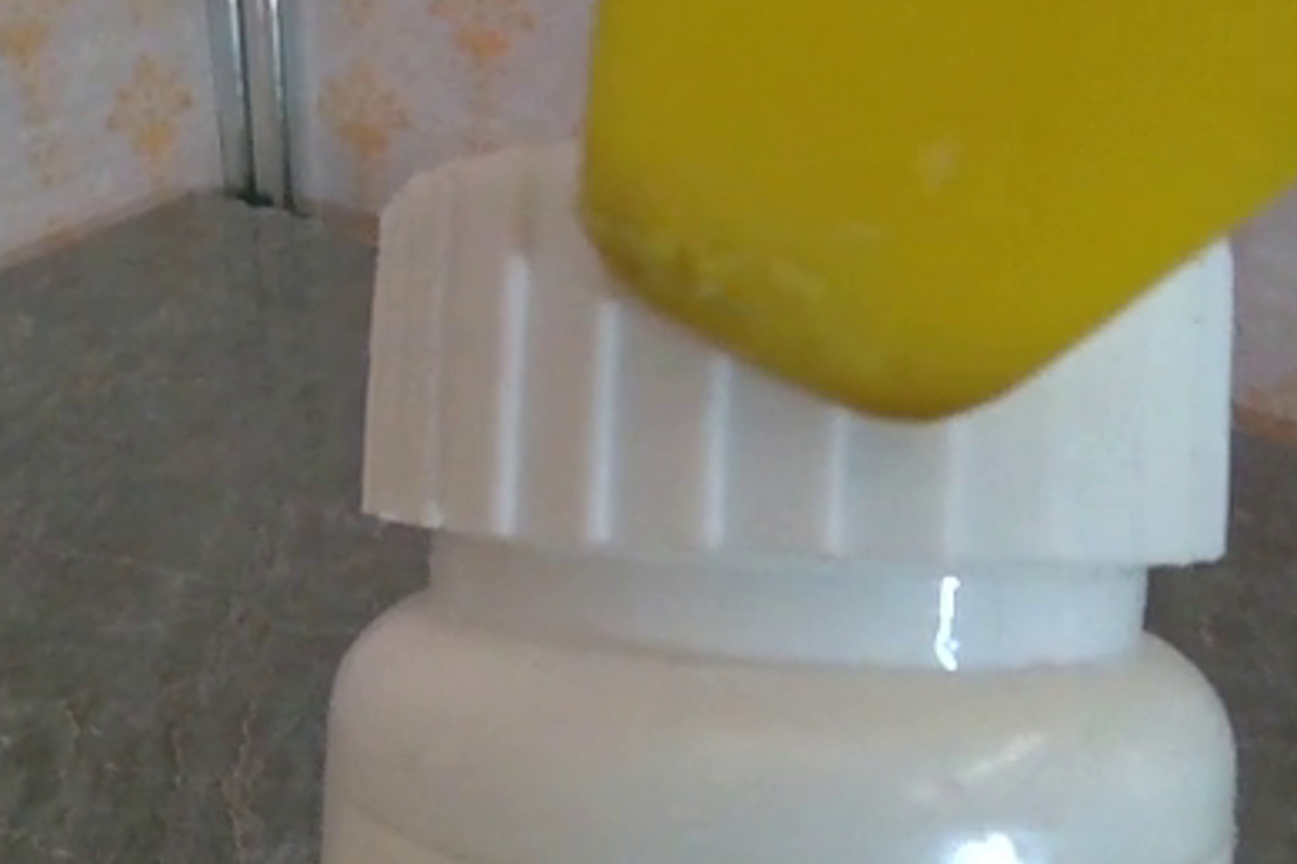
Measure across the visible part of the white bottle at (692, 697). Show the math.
Physical size ≈ 4.3 cm
Opposite edges: (336, 684), (1226, 718)
Apparent size = √((1226 − 336)² + (718 − 684)²) = 891 px
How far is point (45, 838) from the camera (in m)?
0.294
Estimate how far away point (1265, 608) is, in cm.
42.8
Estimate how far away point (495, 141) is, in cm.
69.2
